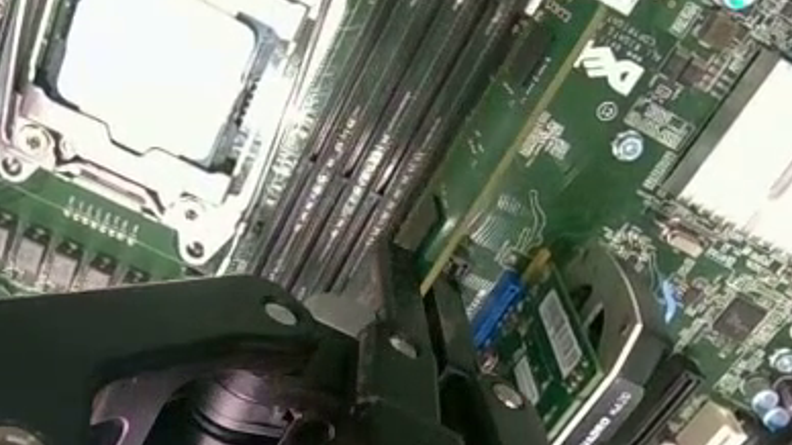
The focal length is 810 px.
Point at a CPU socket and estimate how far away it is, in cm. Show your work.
Location: (172, 31)
Opposite edges: (10, 22), (302, 97)
Apparent size = √((302 − 10)² + (97 − 22)²) = 301 px
True size ≈ 7.7 cm
Depth = focal length × true size ÷ apparent size = 810 × 7.7 ÷ 301 = 20.7 cm
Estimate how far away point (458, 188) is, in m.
0.224
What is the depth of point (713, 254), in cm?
23.2
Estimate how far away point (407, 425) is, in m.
0.101
